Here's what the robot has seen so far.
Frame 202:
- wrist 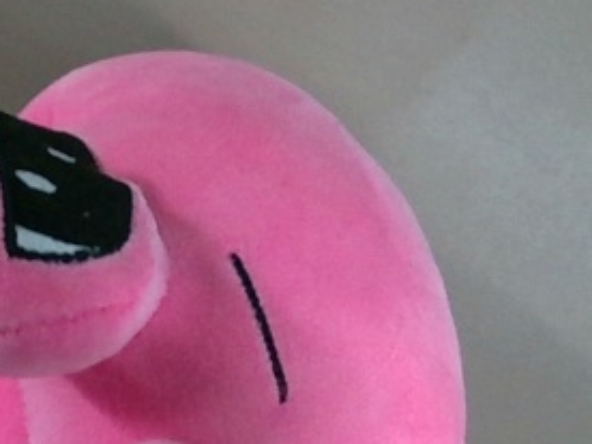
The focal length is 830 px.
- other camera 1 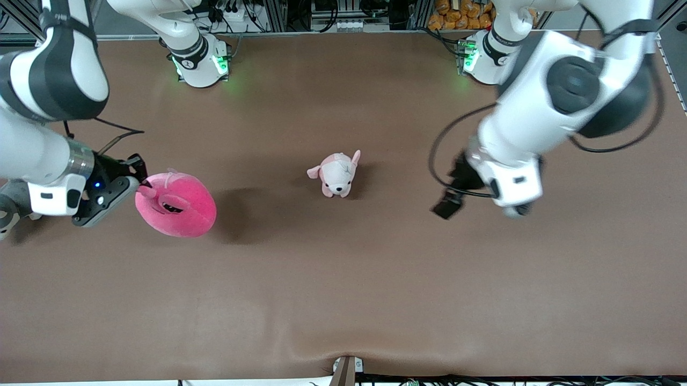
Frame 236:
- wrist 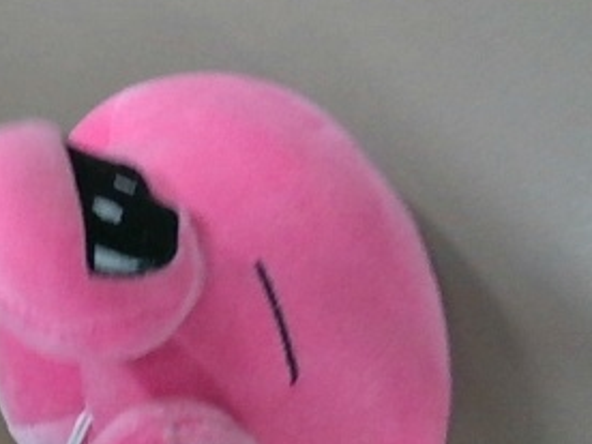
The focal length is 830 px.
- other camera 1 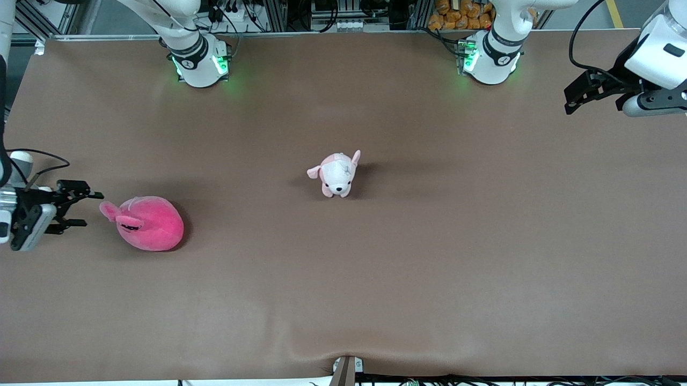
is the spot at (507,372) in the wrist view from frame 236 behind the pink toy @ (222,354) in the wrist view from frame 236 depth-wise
yes
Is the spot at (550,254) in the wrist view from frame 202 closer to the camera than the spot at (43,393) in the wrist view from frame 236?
no
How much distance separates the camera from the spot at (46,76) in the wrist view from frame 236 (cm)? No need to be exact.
39
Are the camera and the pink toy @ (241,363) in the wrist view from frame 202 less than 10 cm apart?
no
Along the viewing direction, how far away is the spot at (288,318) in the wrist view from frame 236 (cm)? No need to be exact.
22
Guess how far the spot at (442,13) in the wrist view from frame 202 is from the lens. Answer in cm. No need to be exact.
45
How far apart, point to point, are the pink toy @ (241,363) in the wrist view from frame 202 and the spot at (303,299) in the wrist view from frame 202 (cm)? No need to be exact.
2
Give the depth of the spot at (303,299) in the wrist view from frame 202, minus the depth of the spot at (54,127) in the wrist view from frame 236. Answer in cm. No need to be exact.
-20
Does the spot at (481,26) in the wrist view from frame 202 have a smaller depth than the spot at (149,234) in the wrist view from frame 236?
no
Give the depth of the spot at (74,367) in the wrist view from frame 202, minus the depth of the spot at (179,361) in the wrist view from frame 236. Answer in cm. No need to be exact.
-5
